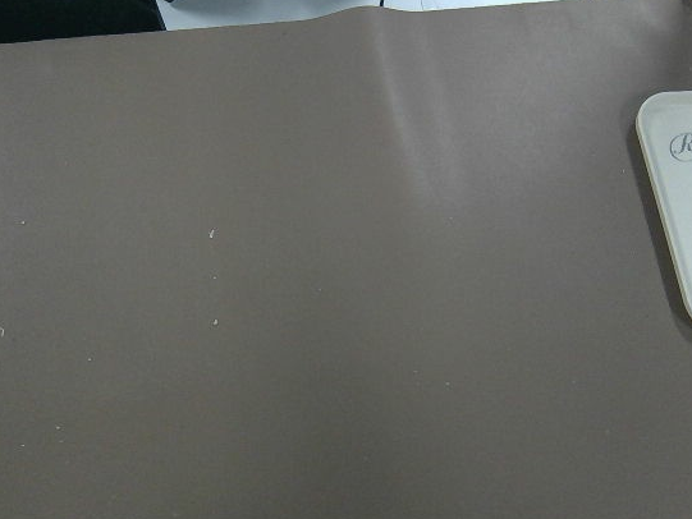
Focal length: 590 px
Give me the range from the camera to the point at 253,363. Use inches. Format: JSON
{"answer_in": 17.2}
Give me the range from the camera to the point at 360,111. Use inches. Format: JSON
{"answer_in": 20.1}
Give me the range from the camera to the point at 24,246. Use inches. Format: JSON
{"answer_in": 18.3}
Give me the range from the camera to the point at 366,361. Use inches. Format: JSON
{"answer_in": 17.3}
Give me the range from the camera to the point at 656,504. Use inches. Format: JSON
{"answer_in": 16.1}
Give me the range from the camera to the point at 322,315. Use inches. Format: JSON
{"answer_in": 17.7}
